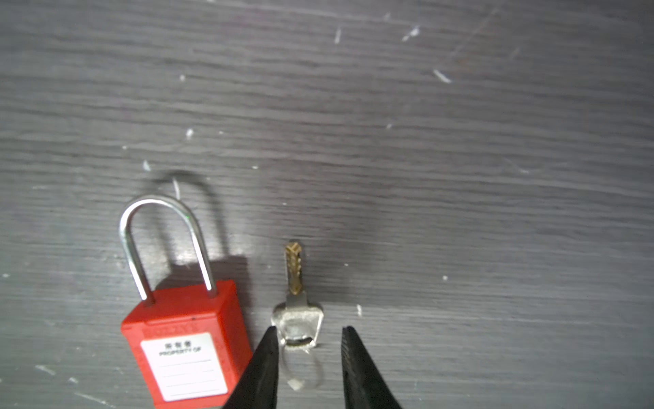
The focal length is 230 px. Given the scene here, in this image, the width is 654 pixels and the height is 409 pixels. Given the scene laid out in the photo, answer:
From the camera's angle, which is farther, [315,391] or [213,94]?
[315,391]

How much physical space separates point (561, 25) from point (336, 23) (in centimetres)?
8.0

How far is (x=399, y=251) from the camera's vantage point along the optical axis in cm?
10.4

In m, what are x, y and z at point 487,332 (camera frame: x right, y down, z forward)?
(0.091, 0.061, 0.118)

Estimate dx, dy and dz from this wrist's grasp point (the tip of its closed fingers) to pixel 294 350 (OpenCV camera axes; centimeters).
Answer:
(-0.8, 1.8, 2.2)

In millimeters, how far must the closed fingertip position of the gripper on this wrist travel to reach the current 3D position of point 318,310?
16

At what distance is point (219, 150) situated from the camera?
0.088 metres

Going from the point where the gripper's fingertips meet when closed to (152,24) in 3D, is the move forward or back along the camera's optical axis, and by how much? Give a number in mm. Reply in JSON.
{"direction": "back", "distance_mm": 18}

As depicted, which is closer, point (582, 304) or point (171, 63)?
point (171, 63)

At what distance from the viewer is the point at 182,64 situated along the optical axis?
80mm

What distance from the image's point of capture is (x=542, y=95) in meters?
0.088

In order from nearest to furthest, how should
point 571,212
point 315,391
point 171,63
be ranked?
point 171,63, point 571,212, point 315,391

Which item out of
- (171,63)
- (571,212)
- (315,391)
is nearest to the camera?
(171,63)

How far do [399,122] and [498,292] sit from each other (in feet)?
0.306

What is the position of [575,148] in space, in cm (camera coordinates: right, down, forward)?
(10.8, -2.2, 9.4)

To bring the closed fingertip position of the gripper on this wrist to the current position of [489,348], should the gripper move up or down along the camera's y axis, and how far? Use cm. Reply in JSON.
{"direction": "down", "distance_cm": 2.0}

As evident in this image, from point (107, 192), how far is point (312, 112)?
0.282ft

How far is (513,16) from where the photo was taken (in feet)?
0.262

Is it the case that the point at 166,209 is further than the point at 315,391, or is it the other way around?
the point at 315,391

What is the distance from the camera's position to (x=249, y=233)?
98 millimetres

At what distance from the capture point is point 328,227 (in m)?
0.099

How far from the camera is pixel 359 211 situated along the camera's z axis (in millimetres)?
98

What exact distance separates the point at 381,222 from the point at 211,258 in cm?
7.6

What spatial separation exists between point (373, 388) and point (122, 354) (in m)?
0.124

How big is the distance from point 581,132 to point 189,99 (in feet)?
0.501

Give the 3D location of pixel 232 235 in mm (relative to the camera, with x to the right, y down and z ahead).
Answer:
(-34, 12, 98)

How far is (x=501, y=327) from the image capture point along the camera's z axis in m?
0.118
